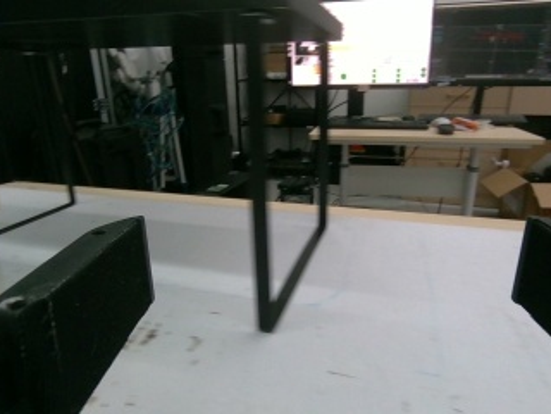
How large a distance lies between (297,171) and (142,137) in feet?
3.87

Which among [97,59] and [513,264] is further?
[97,59]

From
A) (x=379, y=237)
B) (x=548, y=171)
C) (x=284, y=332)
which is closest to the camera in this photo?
(x=284, y=332)

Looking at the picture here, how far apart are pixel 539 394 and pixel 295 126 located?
9.977ft

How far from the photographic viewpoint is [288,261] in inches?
14.24

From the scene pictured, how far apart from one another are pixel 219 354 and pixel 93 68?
2535 millimetres

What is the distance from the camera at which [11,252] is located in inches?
15.78

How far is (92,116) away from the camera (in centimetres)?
236.1

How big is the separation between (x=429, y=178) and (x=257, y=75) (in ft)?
5.42

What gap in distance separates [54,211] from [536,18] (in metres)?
1.73

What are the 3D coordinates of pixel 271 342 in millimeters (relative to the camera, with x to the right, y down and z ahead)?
(-3, 91, 251)

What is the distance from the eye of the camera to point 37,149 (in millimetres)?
2000

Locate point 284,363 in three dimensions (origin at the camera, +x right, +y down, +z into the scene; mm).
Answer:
(6, 97, 233)

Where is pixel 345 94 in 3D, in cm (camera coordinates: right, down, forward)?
(58.4, -93.9, 308.3)

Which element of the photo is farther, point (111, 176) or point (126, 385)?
point (111, 176)

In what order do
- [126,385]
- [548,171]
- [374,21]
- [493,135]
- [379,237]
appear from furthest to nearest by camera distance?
[548,171], [374,21], [493,135], [379,237], [126,385]

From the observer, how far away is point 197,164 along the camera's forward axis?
2.57m

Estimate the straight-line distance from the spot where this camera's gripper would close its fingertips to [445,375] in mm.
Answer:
164

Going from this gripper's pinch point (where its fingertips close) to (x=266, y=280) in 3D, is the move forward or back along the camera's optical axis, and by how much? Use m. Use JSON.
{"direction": "forward", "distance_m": 0.133}

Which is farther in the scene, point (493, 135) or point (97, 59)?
point (97, 59)

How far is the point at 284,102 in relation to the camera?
3.35 metres

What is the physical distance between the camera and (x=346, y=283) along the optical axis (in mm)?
317

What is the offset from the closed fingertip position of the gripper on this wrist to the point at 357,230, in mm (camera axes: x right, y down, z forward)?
(79, 20, 313)

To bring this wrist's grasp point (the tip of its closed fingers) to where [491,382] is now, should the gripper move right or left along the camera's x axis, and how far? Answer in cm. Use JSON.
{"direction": "right", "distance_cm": 11.0}

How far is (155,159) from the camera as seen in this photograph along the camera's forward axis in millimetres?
2404

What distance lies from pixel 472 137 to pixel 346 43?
0.66 meters

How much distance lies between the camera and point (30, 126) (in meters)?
1.96
